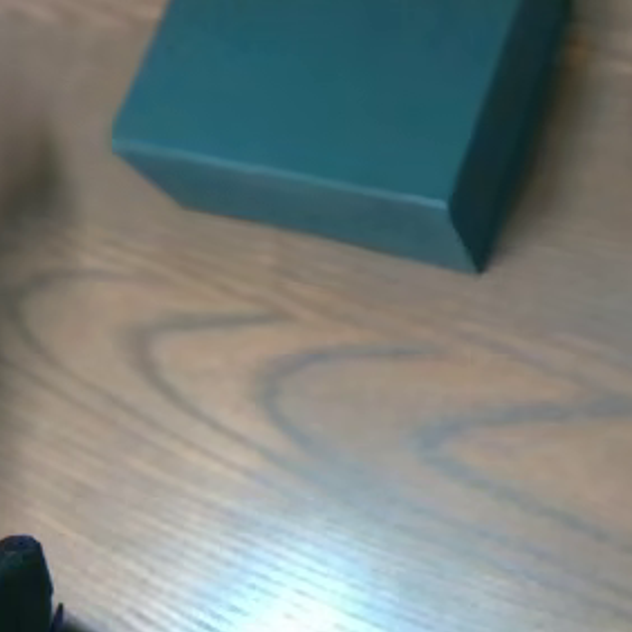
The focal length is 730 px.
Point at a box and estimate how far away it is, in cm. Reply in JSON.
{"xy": [335, 59], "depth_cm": 35.3}
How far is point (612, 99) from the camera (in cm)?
39.5
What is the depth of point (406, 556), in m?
0.358
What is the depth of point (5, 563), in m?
0.086
